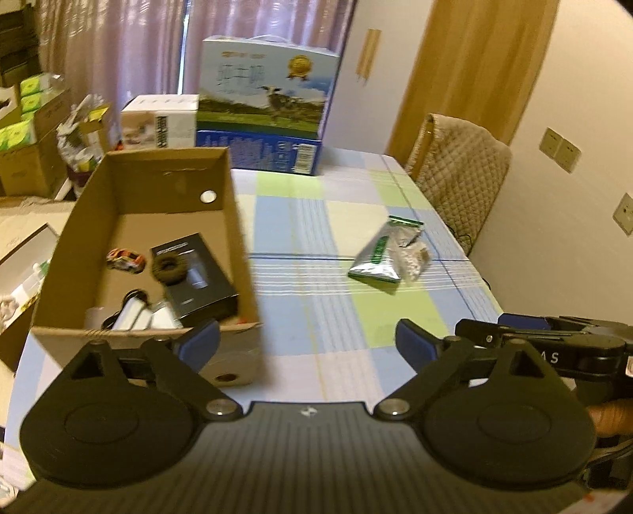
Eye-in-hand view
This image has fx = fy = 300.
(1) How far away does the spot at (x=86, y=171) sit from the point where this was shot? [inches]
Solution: 35.3 inches, roughly.
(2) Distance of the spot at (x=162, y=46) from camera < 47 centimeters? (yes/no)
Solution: no
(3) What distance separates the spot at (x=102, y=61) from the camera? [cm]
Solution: Its depth is about 109.1 centimeters.
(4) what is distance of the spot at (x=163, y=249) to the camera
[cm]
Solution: Approximately 37.4 centimeters.
